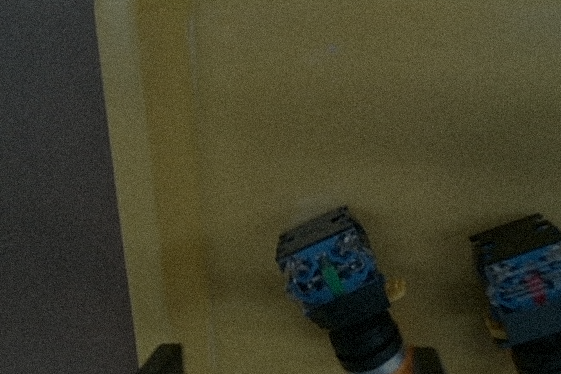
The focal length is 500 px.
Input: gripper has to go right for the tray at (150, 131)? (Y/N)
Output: N
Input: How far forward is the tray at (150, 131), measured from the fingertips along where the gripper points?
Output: 0.029 metres
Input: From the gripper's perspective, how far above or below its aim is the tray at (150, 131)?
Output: 0.076 metres up
